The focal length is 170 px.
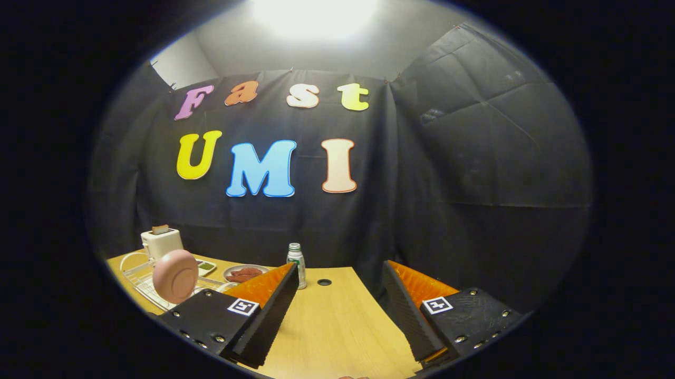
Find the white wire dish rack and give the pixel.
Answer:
[138,273]

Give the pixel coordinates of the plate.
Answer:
(175, 276)

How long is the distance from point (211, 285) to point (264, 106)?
3.233 ft

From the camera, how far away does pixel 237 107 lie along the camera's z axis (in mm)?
711

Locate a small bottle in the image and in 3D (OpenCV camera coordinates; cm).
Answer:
(296,256), at (-14.2, 21.3, 49.4)

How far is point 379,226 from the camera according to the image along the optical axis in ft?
2.710

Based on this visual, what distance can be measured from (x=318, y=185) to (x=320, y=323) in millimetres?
635

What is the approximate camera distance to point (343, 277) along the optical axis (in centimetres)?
59.7

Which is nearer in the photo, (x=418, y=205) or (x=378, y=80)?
(x=418, y=205)

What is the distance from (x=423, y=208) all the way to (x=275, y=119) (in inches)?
33.74

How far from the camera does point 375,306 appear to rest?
386mm

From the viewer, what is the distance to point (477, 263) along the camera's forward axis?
37.1cm

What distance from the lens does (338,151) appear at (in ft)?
2.651

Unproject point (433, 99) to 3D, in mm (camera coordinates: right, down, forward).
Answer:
(403, -495, 570)

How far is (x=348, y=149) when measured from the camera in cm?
81.9

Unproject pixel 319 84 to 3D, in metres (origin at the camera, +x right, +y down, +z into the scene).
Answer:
(-0.136, -0.774, 0.825)

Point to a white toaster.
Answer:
(161,242)

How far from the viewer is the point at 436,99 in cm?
55.2

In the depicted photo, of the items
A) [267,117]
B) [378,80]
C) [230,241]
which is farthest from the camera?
[378,80]

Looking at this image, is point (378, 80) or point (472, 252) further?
point (378, 80)

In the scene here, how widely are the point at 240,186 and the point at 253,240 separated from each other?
294 millimetres
